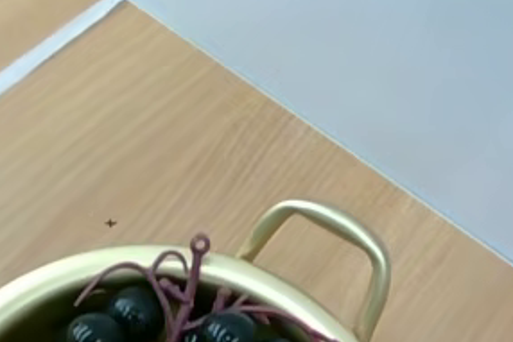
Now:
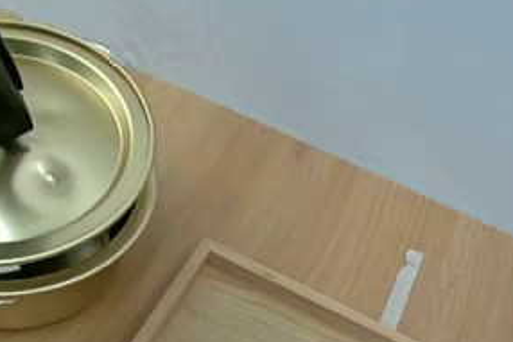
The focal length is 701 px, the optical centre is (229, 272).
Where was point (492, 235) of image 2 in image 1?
out of view
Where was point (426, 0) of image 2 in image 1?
out of view
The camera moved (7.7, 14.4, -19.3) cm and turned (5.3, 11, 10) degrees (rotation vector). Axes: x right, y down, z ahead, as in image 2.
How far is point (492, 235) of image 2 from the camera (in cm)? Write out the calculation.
In image 1: out of view, so can't triangulate
Depth ~ 52.0 cm
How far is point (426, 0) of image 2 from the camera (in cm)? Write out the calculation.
In image 1: out of view, so can't triangulate
Depth ~ 42.4 cm
